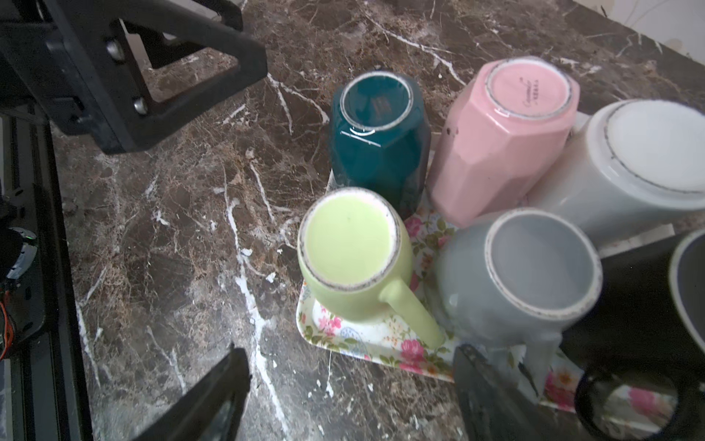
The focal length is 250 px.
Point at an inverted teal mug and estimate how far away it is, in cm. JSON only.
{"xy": [377, 153], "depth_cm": 15.9}
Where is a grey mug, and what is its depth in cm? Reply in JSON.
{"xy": [534, 275], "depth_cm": 12.0}
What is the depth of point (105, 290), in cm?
26.2
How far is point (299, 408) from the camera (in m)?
0.201
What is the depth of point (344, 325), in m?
0.218
